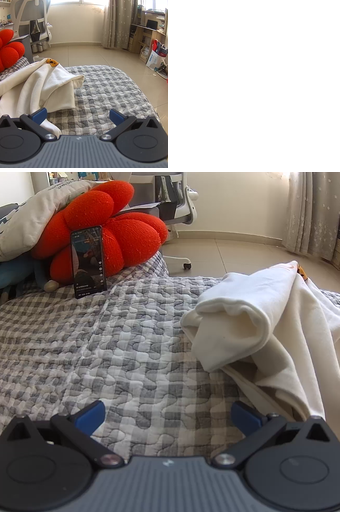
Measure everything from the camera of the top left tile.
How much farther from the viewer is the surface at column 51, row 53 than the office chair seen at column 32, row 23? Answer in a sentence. The range offset of the surface at column 51, row 53 beyond the office chair seen at column 32, row 23 is 98.6 cm.
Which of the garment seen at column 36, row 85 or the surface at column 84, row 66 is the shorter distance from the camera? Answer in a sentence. Comparing how far the garment seen at column 36, row 85 and the surface at column 84, row 66 are from the camera, the nearer is the garment seen at column 36, row 85.
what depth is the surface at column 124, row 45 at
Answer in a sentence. As far as I can tell, the surface at column 124, row 45 is 204.8 cm from the camera.
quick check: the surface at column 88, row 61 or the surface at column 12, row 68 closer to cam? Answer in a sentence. Between the surface at column 88, row 61 and the surface at column 12, row 68, the one more in the foreground is the surface at column 12, row 68.
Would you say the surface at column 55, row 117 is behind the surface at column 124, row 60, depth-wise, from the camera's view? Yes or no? No.
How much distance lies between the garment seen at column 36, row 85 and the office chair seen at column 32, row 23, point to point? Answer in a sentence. The segment joining the garment seen at column 36, row 85 and the office chair seen at column 32, row 23 has a length of 95.6 cm.
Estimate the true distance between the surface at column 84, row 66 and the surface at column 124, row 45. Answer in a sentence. Taking depth into account, the surface at column 84, row 66 and the surface at column 124, row 45 are 207.5 cm apart.
